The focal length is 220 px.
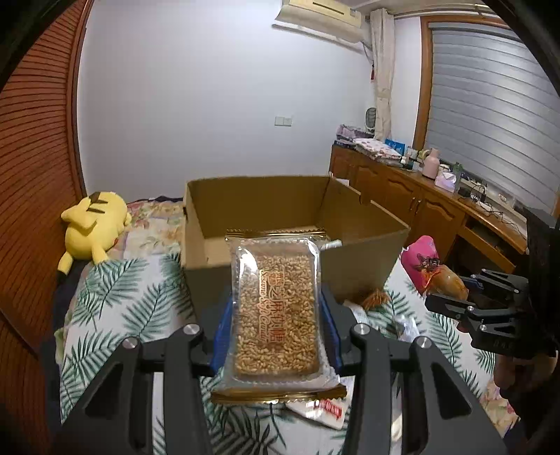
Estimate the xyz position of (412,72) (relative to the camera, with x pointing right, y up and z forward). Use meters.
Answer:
(1.257, 1.497, 1.291)

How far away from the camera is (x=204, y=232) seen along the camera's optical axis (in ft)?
1.36

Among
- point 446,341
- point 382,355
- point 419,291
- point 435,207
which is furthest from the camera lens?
point 435,207

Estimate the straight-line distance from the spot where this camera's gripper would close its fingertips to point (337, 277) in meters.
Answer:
0.15

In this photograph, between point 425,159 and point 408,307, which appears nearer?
point 408,307

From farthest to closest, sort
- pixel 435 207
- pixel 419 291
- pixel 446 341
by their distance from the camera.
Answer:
1. pixel 435 207
2. pixel 446 341
3. pixel 419 291

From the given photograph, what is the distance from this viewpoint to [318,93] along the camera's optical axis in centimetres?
178.2

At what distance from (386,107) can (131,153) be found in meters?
2.40

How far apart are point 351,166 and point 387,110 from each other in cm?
70.7

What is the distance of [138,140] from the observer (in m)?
1.44

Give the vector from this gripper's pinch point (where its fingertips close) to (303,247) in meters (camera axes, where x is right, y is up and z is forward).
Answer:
(0.015, 0.026, -0.008)

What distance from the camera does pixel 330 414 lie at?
158 mm

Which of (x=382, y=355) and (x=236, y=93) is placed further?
(x=236, y=93)

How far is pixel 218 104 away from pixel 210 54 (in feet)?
1.62

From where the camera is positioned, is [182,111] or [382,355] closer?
[382,355]

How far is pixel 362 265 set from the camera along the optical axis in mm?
268

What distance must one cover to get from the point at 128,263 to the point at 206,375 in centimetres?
36.3

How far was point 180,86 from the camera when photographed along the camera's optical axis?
1.34 metres

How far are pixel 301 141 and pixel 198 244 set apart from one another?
1.98 m

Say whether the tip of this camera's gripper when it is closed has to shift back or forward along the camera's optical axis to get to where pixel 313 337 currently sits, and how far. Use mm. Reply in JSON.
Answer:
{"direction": "back", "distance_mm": 36}

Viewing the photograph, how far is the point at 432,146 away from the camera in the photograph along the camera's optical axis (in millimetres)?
1451

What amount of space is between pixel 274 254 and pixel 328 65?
232.2cm

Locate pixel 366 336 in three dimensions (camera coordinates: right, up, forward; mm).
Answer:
(35, -40, 72)

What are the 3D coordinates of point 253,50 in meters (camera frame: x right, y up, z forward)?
(-0.214, 1.590, 1.363)

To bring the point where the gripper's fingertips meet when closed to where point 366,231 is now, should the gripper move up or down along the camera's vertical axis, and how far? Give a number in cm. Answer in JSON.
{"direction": "up", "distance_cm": 3.7}

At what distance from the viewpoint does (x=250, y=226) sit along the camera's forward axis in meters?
0.45

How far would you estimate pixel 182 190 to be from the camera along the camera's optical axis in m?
1.85
